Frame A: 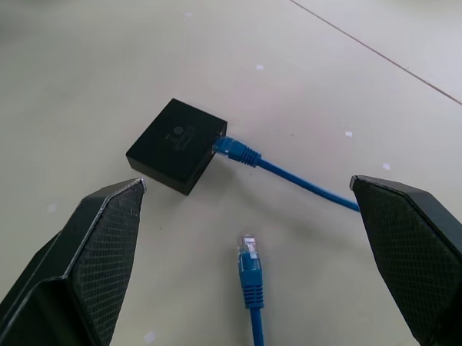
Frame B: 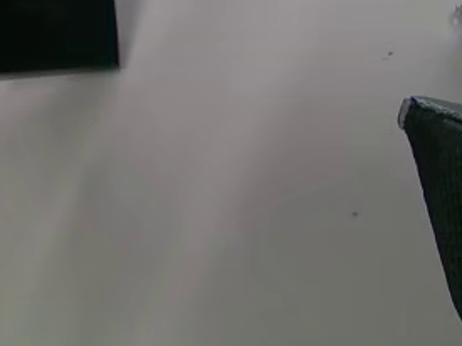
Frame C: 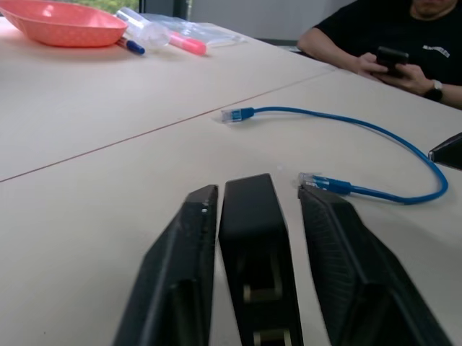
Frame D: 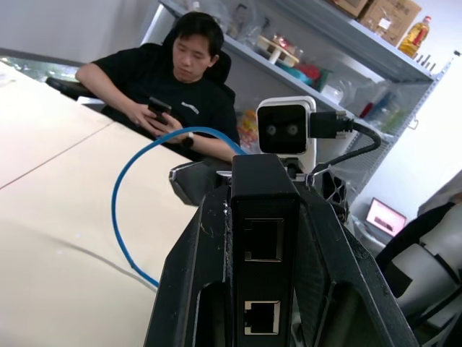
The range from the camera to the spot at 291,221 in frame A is 18.1 cm.
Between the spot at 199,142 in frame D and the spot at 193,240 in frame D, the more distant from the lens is the spot at 199,142 in frame D.
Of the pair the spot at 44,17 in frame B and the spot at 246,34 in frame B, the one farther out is the spot at 246,34 in frame B.
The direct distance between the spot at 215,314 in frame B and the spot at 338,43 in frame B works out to 9.5 cm.
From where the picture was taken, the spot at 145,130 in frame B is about 20.8 cm away.
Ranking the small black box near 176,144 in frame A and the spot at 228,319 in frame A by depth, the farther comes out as the small black box near 176,144 in frame A.
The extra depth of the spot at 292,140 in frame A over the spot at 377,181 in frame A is 12.3 cm.
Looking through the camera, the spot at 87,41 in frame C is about 40.4 cm away.
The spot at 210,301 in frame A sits 15.5 cm from the camera.
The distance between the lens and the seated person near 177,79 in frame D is 109.1 cm.
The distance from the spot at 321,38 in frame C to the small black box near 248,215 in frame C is 100.1 cm.
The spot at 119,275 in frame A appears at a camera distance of 7.6 cm.
